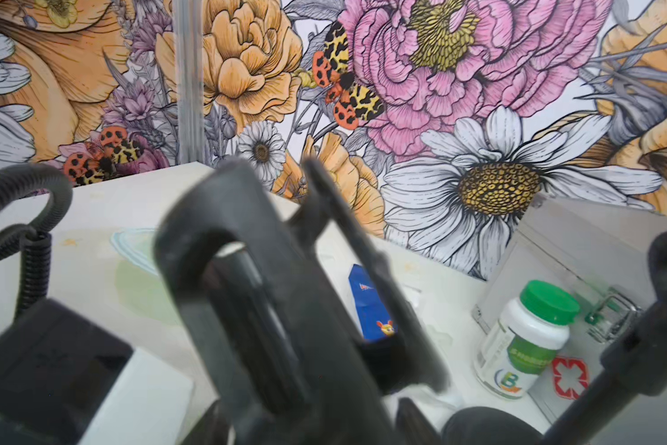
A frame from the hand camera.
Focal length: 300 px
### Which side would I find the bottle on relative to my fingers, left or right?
right

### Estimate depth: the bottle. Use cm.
about 26.4cm

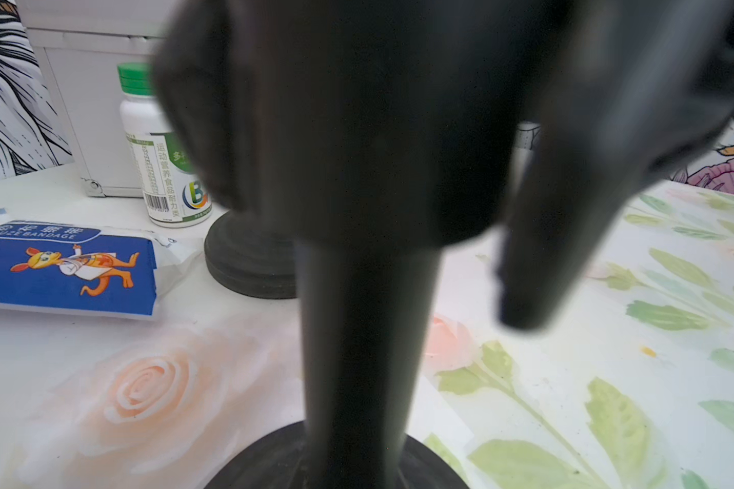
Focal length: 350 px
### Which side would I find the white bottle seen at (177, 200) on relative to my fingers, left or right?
left

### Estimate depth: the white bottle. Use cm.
about 27.4cm

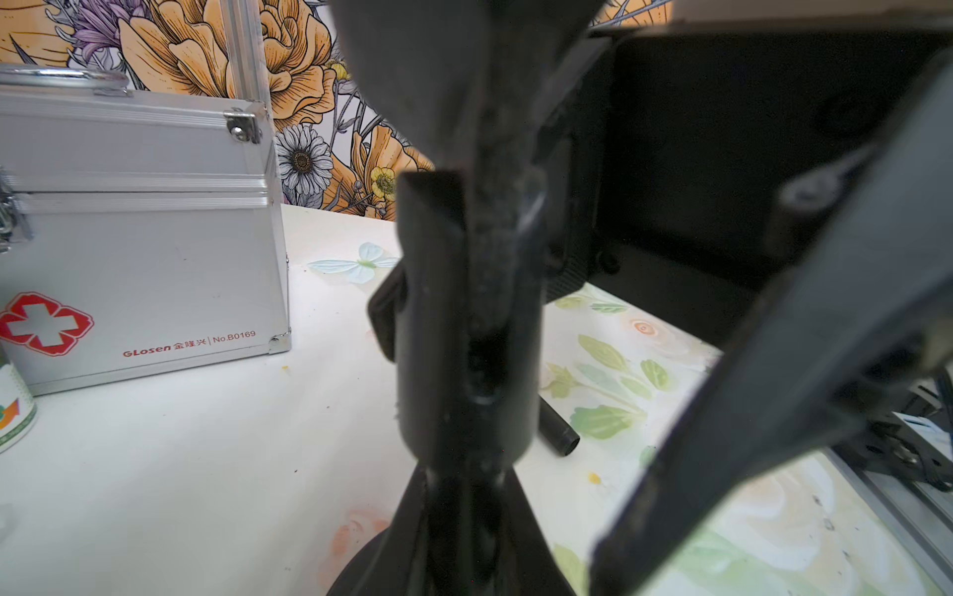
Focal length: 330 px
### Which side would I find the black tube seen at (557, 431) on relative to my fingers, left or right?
right

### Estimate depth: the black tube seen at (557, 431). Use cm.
about 21.7cm

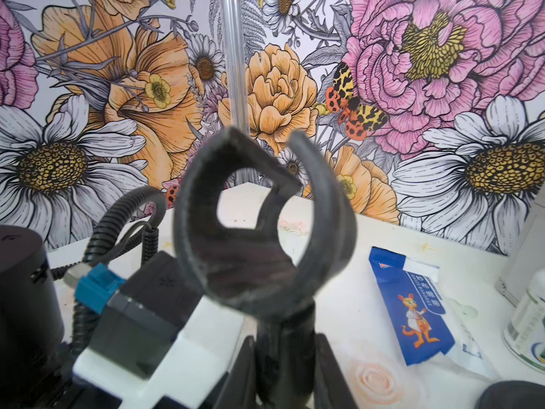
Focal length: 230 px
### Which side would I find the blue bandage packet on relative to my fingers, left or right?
right

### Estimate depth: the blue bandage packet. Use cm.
about 25.9cm

